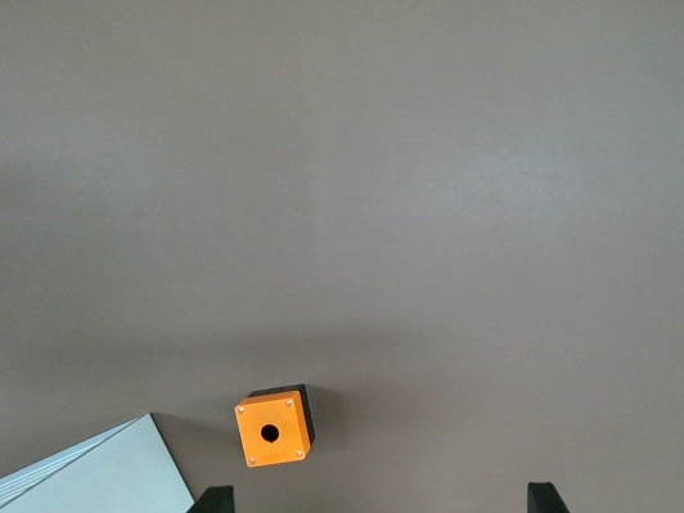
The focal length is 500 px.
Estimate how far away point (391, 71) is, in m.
0.589
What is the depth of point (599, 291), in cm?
62.0
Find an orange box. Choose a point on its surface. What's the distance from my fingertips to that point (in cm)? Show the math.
Where the fingertips would meet: pixel (381, 491), depth ≈ 16.4 cm
Orange box: pixel (275, 424), depth ≈ 58.5 cm
Ahead = object depth - fingertip depth = 58.5 - 16.4 = 42.1 cm
Right of the fingertips ≈ -15.3 cm
Down from the fingertips ≈ 7.5 cm
Total distance = √(ahead² + right² + down²) = √(42.1² + (-15.3)² + 7.5²) = 45.4 cm
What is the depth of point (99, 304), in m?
0.635
